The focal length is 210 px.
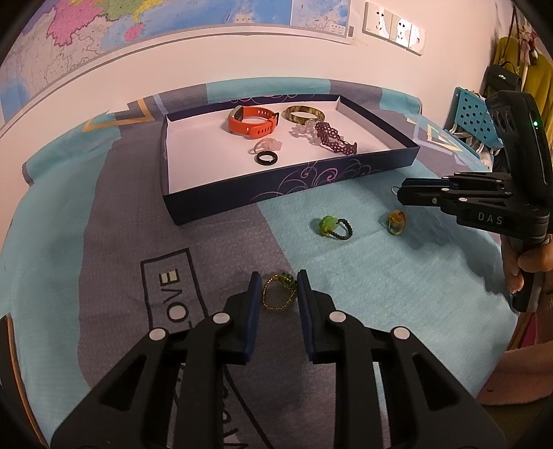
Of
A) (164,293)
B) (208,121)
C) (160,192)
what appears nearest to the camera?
(164,293)

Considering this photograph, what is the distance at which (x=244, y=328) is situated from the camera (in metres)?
0.073

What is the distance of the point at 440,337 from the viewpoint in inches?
4.13

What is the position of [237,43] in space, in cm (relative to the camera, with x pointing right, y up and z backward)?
(-7.1, 31.3, -26.7)

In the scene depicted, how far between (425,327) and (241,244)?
15.0 centimetres

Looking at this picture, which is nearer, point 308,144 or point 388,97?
point 308,144

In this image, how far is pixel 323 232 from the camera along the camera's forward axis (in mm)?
156

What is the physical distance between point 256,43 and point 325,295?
0.406m

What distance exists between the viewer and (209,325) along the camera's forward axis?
0.229ft

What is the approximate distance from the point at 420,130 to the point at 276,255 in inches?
16.93

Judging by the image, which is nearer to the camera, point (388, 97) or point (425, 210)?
point (425, 210)

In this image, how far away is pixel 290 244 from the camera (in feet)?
0.503

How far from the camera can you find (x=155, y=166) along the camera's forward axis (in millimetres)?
204

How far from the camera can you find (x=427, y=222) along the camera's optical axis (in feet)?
0.584

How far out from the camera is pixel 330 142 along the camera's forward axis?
23.7cm

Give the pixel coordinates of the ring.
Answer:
(395, 189)

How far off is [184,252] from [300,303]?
0.091m

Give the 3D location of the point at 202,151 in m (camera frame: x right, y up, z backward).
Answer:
(-0.085, 0.081, -0.221)
